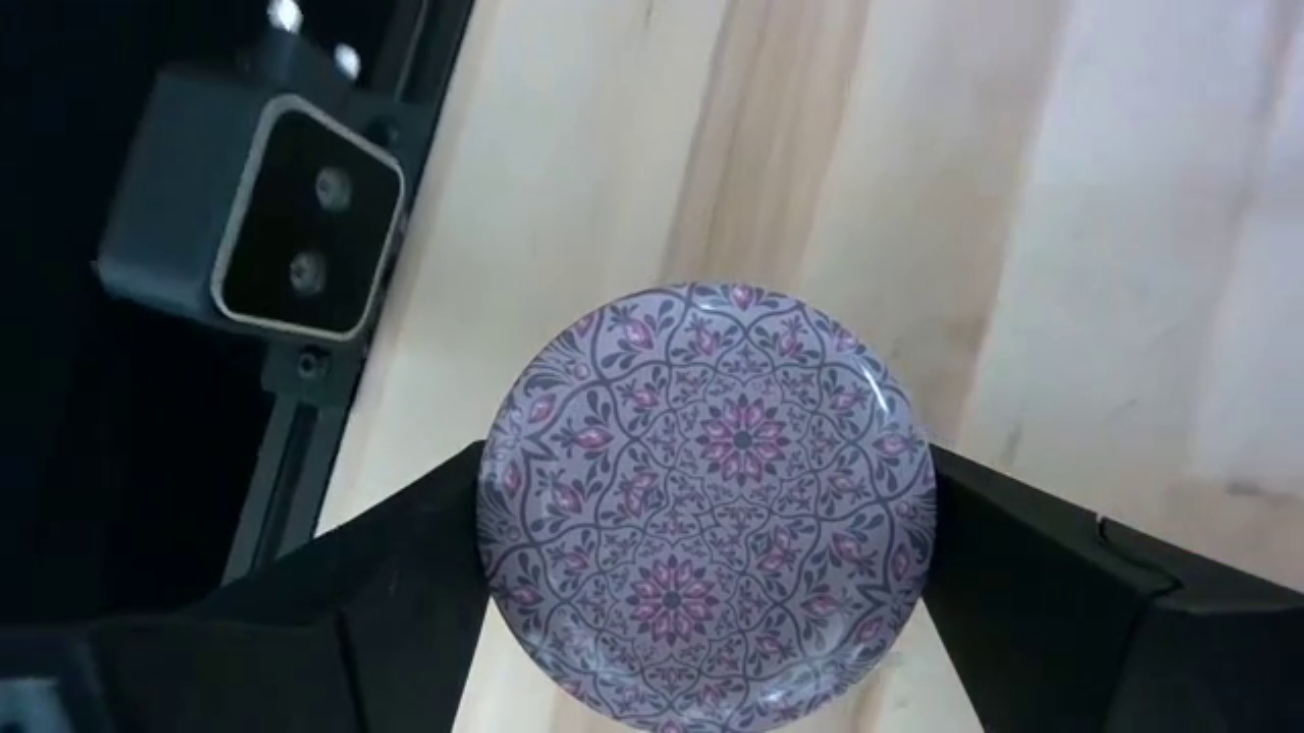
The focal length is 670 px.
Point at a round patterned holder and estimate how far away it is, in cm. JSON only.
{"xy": [708, 487], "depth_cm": 8.2}
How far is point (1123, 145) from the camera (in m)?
0.15
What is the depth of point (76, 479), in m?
0.17
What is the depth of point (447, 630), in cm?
8.0
